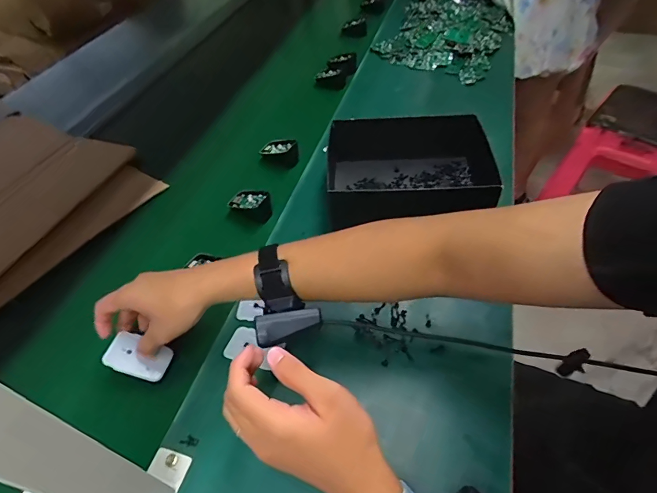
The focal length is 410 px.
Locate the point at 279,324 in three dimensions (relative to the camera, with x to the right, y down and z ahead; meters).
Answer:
(-0.050, 0.080, 0.416)

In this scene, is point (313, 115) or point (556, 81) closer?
point (313, 115)

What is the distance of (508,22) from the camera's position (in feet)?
3.68

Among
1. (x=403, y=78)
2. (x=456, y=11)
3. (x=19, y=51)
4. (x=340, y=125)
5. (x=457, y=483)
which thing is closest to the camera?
(x=457, y=483)

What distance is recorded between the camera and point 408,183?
67.0 cm

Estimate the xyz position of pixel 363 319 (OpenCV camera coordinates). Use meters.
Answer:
(0.044, 0.090, 0.507)

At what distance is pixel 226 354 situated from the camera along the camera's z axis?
488 mm

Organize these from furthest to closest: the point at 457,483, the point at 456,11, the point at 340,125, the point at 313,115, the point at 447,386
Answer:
the point at 313,115, the point at 456,11, the point at 340,125, the point at 447,386, the point at 457,483

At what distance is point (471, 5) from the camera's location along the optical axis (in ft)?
3.69

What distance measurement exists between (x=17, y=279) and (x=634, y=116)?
5.462ft

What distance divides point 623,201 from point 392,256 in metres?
0.18

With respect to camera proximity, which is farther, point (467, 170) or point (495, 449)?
point (467, 170)

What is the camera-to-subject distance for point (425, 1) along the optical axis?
1.22 meters

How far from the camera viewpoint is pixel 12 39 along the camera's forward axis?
187.7 centimetres

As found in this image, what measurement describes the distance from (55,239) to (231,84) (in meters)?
1.05

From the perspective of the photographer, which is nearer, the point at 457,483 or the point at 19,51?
the point at 457,483

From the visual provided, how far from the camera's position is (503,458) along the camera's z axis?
396 millimetres

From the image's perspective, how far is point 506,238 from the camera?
33.0cm

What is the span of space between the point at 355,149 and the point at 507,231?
42.2cm

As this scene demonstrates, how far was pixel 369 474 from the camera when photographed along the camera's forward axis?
305 millimetres

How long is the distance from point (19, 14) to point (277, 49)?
1.27 m

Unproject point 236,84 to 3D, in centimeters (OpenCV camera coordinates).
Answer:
(-35.1, -61.8, 156.0)

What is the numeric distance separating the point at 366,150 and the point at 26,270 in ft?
2.00
